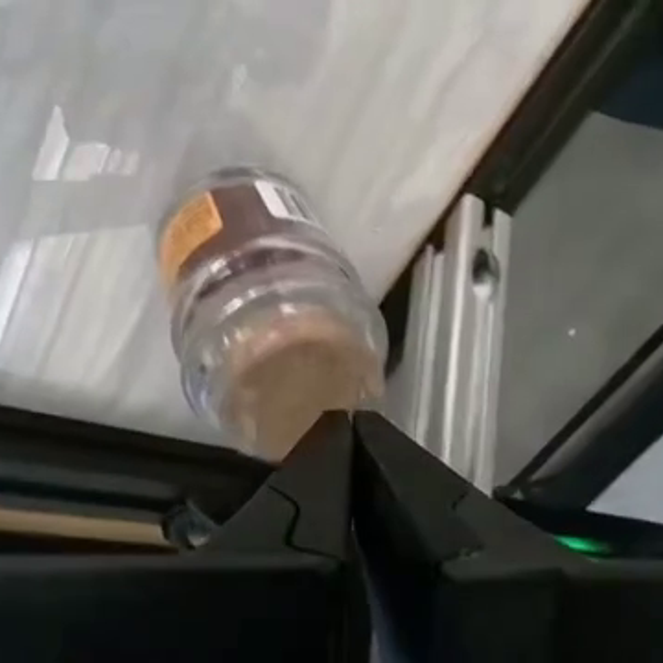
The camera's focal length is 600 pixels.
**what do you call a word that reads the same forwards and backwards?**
It's called a palindrome.

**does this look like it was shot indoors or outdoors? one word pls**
Indoors

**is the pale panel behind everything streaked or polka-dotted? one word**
Streaked

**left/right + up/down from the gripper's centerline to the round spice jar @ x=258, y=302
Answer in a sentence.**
That's 18 millimetres left and 24 millimetres up.

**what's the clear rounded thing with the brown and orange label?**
It's a clear plastic jar or bottle.

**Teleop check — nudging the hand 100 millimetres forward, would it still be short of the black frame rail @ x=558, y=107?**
no

